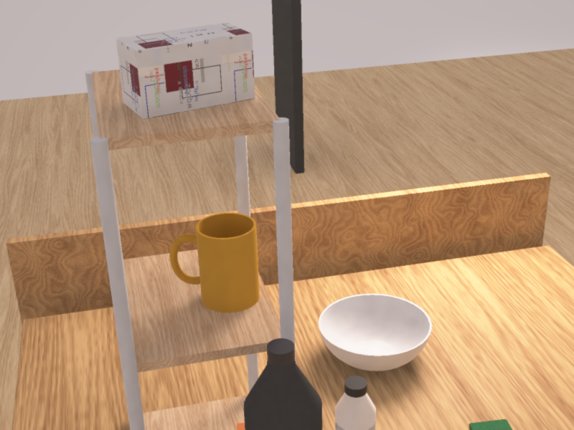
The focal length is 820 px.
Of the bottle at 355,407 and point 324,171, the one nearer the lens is the bottle at 355,407.
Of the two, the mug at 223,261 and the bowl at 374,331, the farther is the bowl.
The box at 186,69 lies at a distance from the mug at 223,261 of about 0.24 m.
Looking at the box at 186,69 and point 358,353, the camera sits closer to the box at 186,69.
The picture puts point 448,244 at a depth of 1.73 m.
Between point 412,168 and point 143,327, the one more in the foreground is point 143,327.
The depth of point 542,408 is 1.26 m.
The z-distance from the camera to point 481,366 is 1.36 m.
